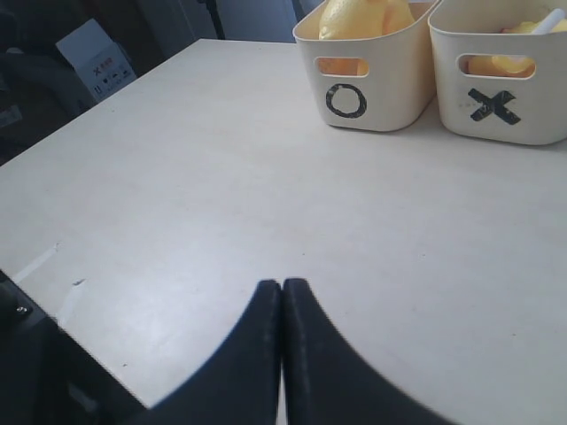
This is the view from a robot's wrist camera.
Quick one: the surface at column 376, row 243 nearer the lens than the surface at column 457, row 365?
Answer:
No.
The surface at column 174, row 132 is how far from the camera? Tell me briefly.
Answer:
Around 79.3 cm.
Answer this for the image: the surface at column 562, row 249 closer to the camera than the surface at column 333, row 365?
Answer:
No.
